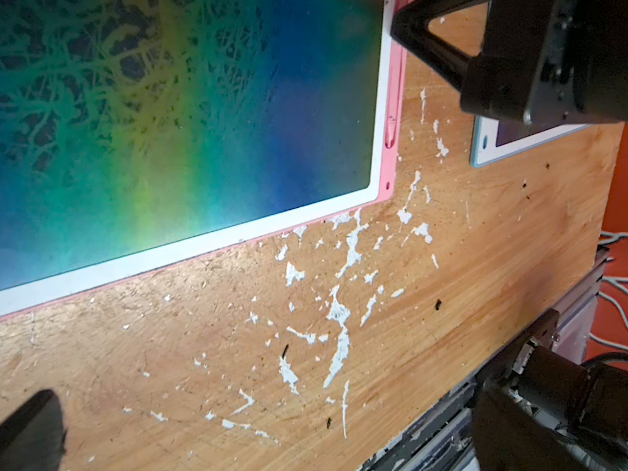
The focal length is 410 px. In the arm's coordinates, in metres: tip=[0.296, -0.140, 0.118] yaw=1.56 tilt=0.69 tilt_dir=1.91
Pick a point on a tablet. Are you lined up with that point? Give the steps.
Tablet: pixel (38, 63)
Where the gripper would land if lowered straight down: (123, 260)
Gap right in the picture ~ -0.022 m
Gap up in the picture ~ 0.073 m
Picture right, in the arm's axes = (cos(yaw), sin(yaw)) = (cos(1.56), sin(1.56)) = (0.011, 1.000)
Picture up, in the arm's axes = (-sin(yaw), cos(yaw)) = (-1.000, 0.011)
Move = gap right * picture right + gap up * picture up = -0.022 * (0.011, 1.000) + 0.073 * (-1.000, 0.011) = (-0.073, -0.021) m
Target = tip + move = (0.296, -0.140) + (-0.073, -0.021) = (0.223, -0.161) m
Distance to move = sqrt((-0.073)**2 + (-0.021)**2) = 0.076 m
Lined up (within 0.02 m)? 0.076 >= 0.02, so no
